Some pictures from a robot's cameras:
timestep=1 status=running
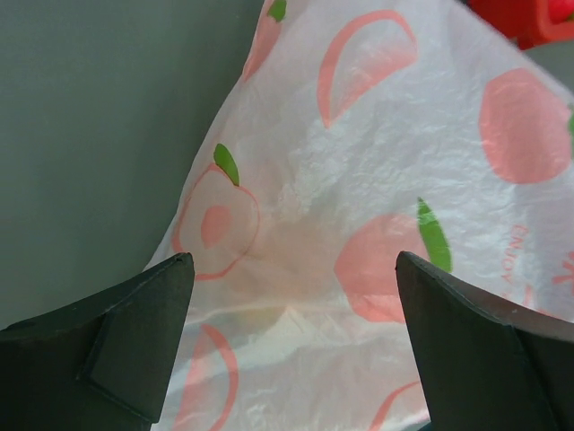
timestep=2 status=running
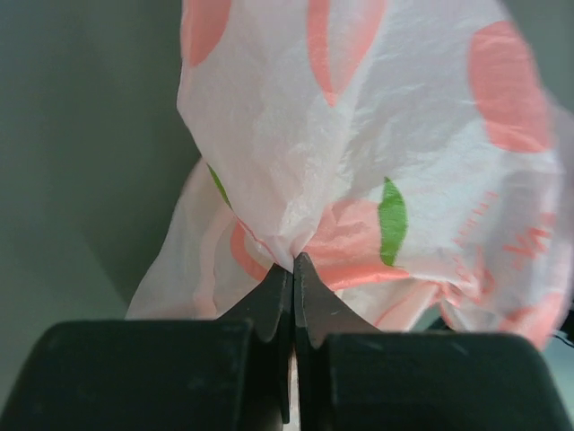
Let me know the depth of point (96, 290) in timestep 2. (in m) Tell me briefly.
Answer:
0.249 m.
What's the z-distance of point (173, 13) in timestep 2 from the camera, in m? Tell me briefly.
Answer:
0.249 m or so.
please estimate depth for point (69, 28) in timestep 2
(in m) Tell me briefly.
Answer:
It's 0.221 m away.
